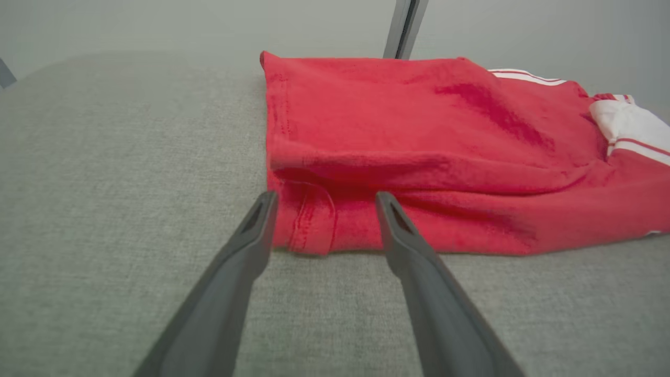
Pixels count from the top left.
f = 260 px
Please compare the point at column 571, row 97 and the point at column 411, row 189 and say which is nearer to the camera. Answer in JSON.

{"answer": "point at column 411, row 189"}

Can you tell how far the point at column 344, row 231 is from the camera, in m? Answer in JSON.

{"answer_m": 0.131}

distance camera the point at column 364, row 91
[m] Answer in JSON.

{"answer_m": 0.235}

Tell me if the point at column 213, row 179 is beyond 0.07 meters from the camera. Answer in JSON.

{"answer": true}

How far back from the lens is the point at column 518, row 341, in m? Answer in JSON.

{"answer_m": 0.115}

